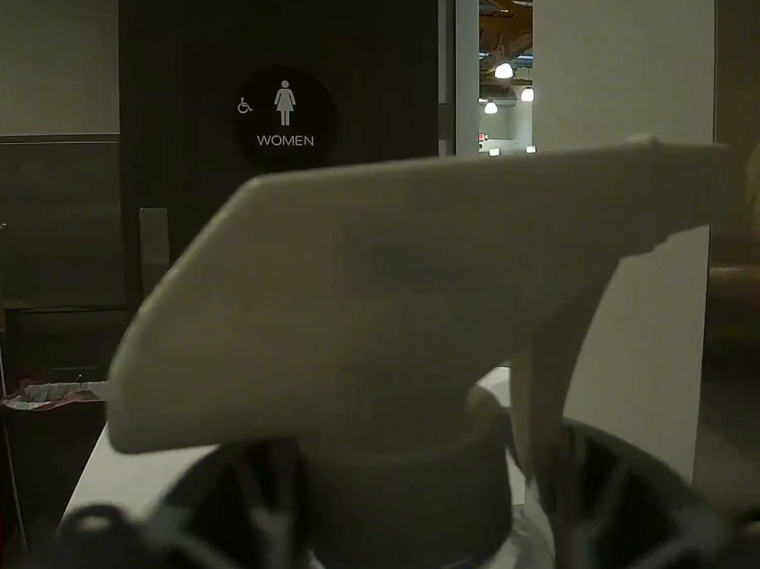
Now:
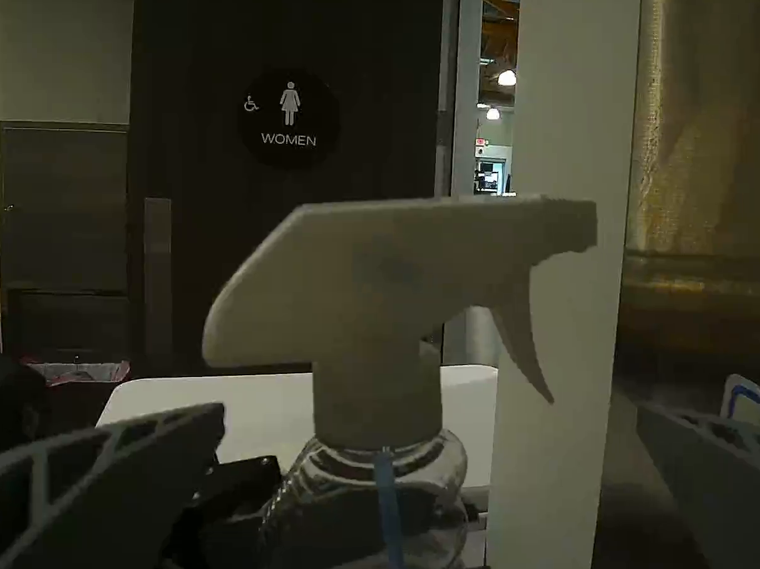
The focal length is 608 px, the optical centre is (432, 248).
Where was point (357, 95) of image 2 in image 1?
[353, 92]
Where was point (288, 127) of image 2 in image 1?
[285, 127]
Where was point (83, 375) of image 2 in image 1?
[87, 394]
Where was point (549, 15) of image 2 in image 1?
out of view
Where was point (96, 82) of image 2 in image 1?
[83, 93]
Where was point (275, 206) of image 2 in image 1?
hidden
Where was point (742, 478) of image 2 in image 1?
on the gripper
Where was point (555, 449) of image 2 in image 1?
hidden
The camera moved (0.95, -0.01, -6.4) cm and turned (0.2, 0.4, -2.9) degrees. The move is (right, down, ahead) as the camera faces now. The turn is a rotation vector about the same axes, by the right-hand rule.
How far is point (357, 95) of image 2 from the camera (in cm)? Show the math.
Same point in image 1: (353, 92)
Lens distortion: small
With the camera's turn undone = (353, 92) rotated by (-0.2, -0.4, 2.9) degrees = (357, 90)
Disparity in y = 90 - 95 = -5 px, too small to triangulate
Depth ~ 182.8 cm
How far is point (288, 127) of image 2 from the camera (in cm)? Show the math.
Same point in image 1: (285, 127)
Lens distortion: small
With the camera's turn undone = (285, 127) rotated by (-0.2, -0.4, 2.9) degrees = (287, 122)
Disparity in y = 122 - 127 = -5 px, too small to triangulate
Depth ~ 178.2 cm
